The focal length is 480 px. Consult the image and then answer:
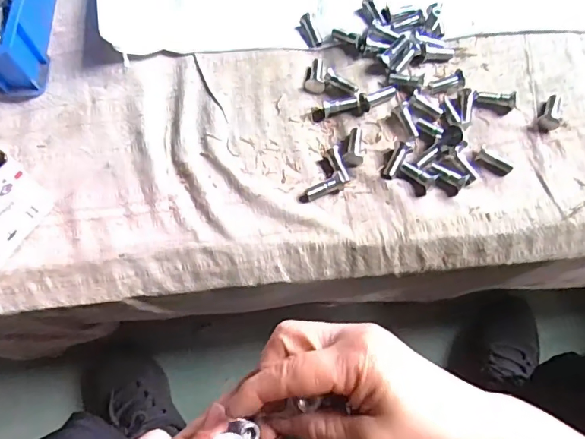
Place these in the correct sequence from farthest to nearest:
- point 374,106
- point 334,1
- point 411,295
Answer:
point 411,295
point 334,1
point 374,106

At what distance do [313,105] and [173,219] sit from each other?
0.18 meters

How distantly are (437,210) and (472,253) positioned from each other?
54 millimetres

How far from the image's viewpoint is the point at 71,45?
1.672 ft

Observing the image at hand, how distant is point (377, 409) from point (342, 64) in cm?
38.1

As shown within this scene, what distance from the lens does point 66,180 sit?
455 millimetres

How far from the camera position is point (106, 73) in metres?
0.50

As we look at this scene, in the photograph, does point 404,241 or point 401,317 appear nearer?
point 404,241

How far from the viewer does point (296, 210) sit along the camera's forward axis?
1.434 ft

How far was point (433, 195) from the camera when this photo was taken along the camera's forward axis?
447 mm

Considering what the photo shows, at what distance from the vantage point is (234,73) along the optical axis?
0.50 meters

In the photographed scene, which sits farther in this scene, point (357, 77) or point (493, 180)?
point (357, 77)

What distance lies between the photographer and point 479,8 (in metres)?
0.52

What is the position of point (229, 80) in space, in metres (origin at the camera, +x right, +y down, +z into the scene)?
(-0.065, -0.145, 0.498)

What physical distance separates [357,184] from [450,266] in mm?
118

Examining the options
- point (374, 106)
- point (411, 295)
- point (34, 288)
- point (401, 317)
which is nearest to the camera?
point (34, 288)

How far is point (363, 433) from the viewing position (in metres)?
0.22

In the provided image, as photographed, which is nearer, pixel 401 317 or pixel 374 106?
pixel 374 106

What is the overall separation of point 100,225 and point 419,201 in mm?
295

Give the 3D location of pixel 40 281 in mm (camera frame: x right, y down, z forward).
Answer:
(-222, 54, 421)

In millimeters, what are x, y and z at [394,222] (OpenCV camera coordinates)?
(93, 3, 436)

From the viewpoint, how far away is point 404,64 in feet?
1.61

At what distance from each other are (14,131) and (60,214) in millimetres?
122
